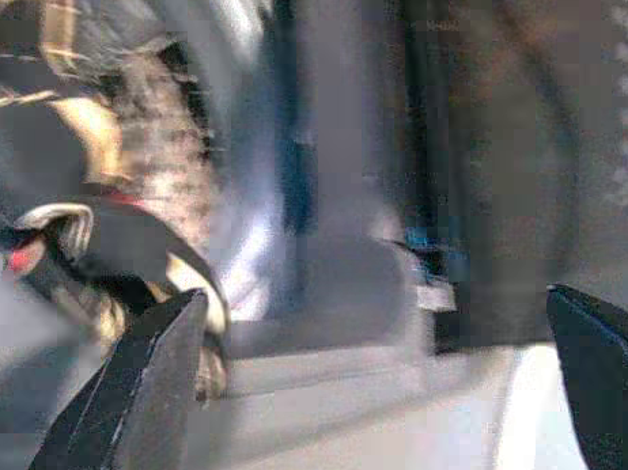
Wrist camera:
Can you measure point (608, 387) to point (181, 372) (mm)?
approx 70 mm
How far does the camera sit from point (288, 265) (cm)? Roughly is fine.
Estimated at 41 cm.
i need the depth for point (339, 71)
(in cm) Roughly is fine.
It's 41 cm away.
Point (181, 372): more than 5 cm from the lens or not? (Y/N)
Y
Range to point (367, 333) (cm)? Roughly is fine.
Around 32 cm.
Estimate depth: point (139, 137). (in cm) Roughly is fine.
Looks like 63 cm.
